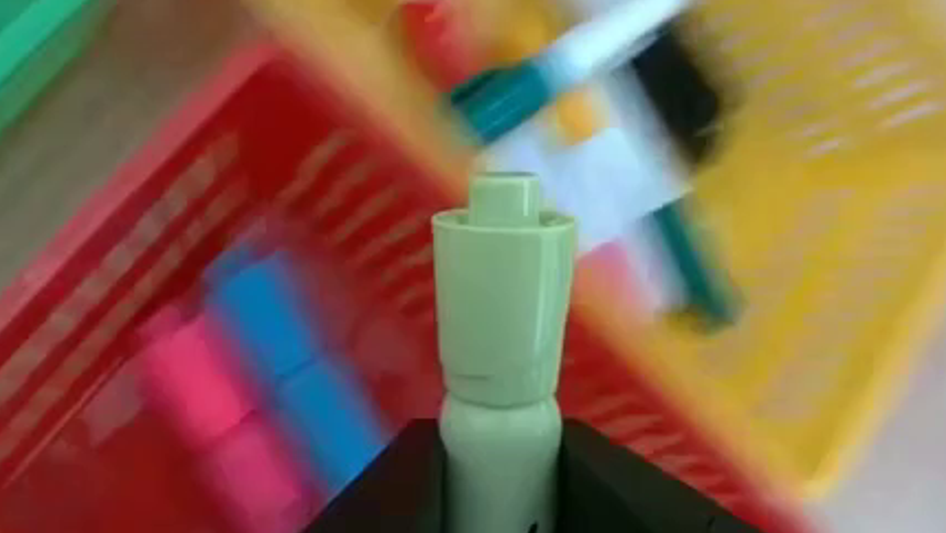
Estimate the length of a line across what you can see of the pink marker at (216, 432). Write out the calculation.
Actual size ≈ 1.7 cm
Endpoints: (190, 449), (258, 408)
Apparent size = sqrt((258 - 190)^2 + (449 - 408)^2) = 79 px
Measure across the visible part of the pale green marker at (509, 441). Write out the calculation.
Actual size ≈ 1.4 cm
Endpoints: (443, 441), (559, 441)
Apparent size = 559 - 443 = 116 px
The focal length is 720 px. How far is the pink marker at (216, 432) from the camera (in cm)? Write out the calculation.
Distance = focal length * actual size / apparent size = 720 * 1.7 / 79 = 15.5 cm
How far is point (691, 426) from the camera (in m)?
0.132
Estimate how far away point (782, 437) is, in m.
0.154
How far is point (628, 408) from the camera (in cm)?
13.9
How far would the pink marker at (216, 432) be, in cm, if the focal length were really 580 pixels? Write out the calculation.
Distance = focal length * actual size / apparent size = 580 * 1.7 / 79 = 12.5 cm
